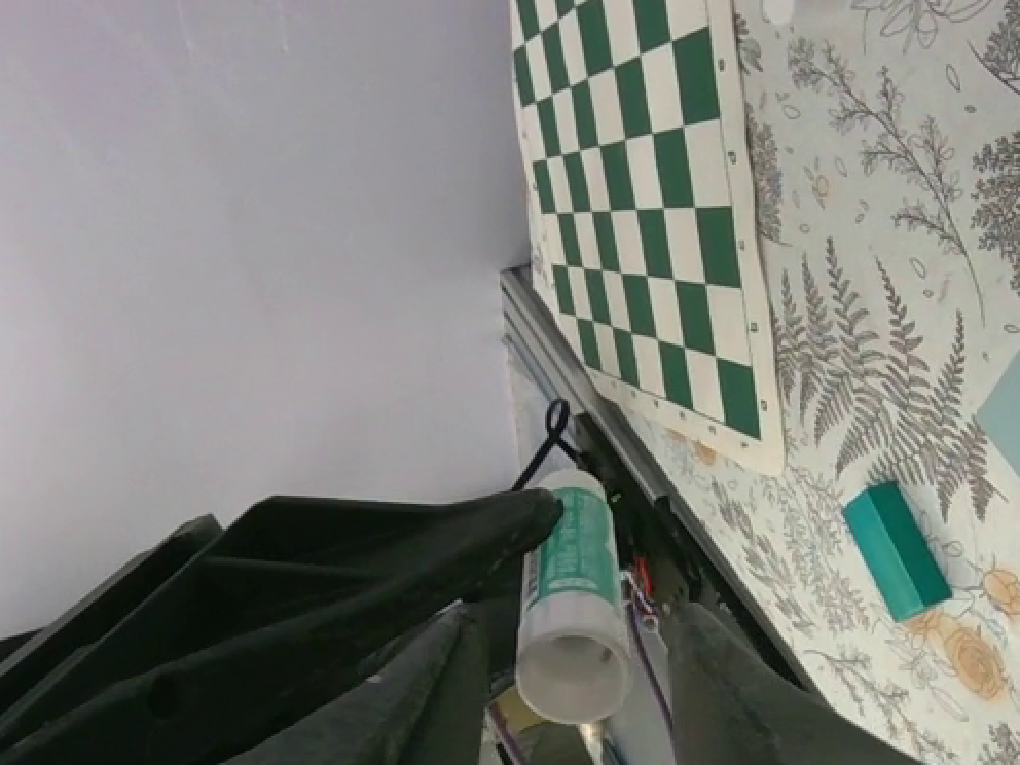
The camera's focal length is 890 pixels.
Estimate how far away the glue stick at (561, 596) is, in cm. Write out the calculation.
True size ≈ 1.7 cm
Endpoints: (523, 596), (620, 596)
Size in the image = 620 − 523 = 97 px
Distance = focal length × true size / size in the image = 890 × 1.7 / 97 = 15.6 cm
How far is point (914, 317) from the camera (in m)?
0.306
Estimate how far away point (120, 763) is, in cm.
15.6
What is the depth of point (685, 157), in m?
0.424
